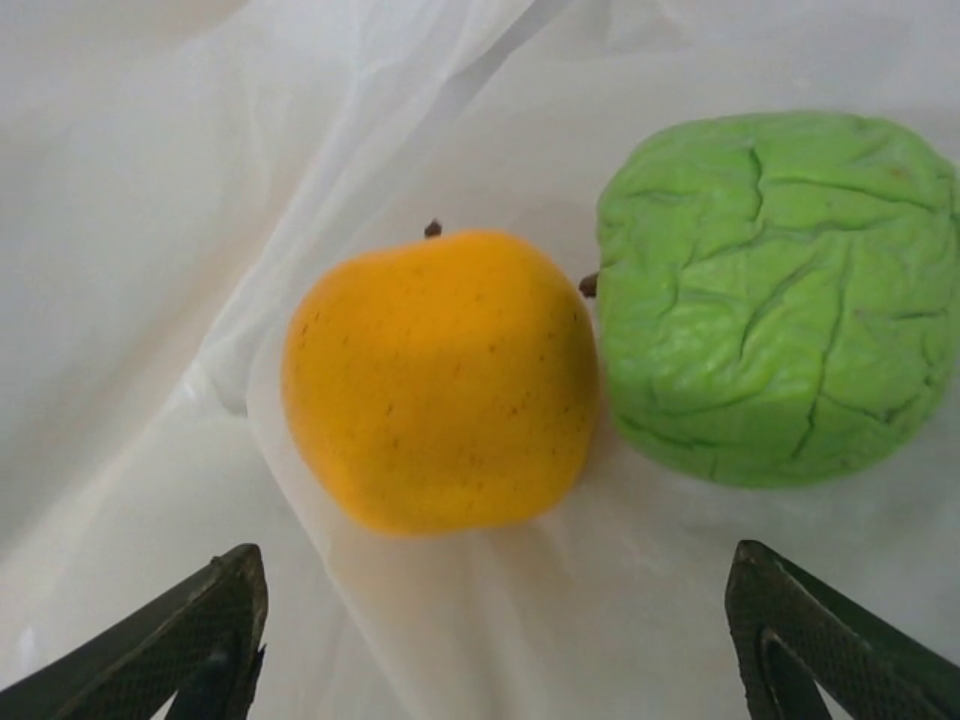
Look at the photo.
<question>Holding the speckled yellow fruit at 441,383 in place, does the gripper have to shift left to align with it horizontally? Yes or no?</question>
<answer>Yes.</answer>
<question>Is the crinkled white plastic bag at 581,611 positioned right of where the gripper is? Yes or no?</question>
<answer>Yes.</answer>
<question>Which direction in the image, down or up, should the crinkled white plastic bag at 581,611 be moved toward the speckled yellow fruit at 441,383?</question>
<answer>up</answer>
<question>Would the fingertips overshoot the level of the crinkled white plastic bag at 581,611 were the gripper moved 0.02 meters forward along its axis? Yes or no?</question>
<answer>No.</answer>
